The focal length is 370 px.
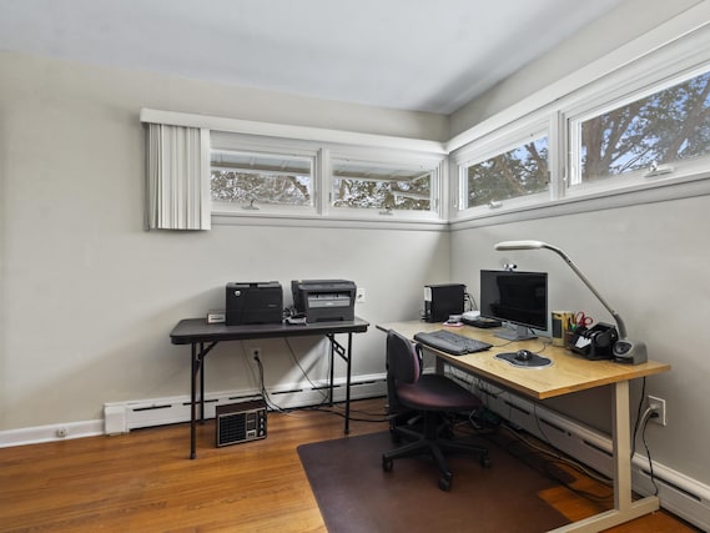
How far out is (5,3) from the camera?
6.53 ft

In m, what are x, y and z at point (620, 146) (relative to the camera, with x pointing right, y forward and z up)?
(1.51, 2.06, 0.68)

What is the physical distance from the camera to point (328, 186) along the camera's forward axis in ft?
10.2

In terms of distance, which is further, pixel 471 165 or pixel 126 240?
pixel 471 165

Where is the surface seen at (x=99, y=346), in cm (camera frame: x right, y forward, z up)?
(-180, 260, -56)

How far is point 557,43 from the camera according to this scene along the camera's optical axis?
2.34 metres

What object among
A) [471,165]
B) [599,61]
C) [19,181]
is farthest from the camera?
[471,165]

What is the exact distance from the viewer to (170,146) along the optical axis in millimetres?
2643

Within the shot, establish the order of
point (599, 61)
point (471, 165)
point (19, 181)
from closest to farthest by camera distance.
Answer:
point (599, 61) → point (19, 181) → point (471, 165)

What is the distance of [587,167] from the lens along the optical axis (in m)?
2.25

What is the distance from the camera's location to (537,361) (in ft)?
5.93

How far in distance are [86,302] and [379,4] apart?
268 cm

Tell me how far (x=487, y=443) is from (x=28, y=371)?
10.2 ft

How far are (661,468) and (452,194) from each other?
2441 millimetres

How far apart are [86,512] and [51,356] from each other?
1.21 meters

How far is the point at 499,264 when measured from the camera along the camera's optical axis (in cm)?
285

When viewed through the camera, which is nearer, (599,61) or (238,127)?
(599,61)

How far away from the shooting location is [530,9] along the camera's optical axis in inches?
79.5

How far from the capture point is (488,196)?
309 centimetres

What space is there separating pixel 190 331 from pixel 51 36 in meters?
2.00

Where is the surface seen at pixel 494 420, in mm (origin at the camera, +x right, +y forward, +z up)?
(1027, 2671, -1125)

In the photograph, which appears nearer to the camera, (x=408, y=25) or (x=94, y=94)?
(x=408, y=25)

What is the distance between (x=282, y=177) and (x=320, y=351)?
1484mm
